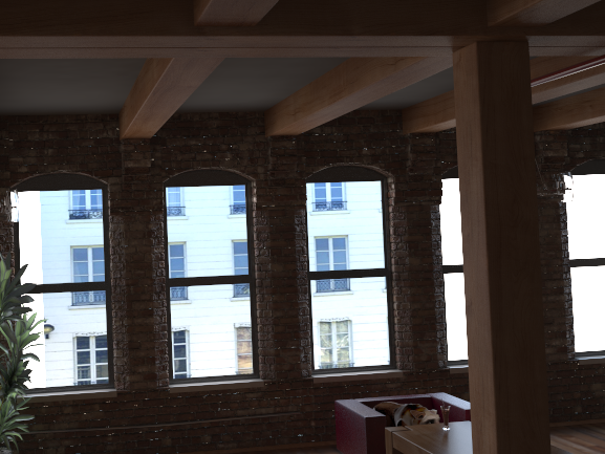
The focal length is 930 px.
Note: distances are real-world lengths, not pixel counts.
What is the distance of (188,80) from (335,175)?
4190 mm

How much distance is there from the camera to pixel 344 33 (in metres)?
4.47

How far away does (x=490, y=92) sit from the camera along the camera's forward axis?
480cm

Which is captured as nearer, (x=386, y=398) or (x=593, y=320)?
(x=386, y=398)

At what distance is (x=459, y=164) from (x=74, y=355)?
530 cm

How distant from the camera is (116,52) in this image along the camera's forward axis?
457 centimetres

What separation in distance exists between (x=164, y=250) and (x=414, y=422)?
298cm

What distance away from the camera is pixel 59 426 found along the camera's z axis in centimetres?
882

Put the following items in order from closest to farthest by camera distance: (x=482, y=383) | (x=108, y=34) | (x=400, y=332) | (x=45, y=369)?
(x=108, y=34) < (x=482, y=383) < (x=45, y=369) < (x=400, y=332)

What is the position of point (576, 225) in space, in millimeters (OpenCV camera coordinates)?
(2985, -17, 10514)

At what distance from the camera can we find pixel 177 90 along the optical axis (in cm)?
610

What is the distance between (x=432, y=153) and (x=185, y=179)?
254cm

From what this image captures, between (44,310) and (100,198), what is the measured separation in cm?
123

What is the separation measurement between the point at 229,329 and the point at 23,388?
225cm

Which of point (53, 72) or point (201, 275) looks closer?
point (53, 72)

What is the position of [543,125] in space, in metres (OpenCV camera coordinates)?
(2.50, -1.07, 9.93)

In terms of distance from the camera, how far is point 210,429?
9202mm

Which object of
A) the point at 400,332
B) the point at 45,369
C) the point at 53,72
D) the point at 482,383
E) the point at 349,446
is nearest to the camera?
the point at 482,383

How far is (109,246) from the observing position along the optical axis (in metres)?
9.13

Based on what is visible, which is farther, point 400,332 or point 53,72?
point 400,332

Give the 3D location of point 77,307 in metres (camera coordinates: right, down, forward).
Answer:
(-2.23, 0.80, 9.05)

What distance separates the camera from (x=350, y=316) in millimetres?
9788

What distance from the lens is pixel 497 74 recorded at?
4816 mm
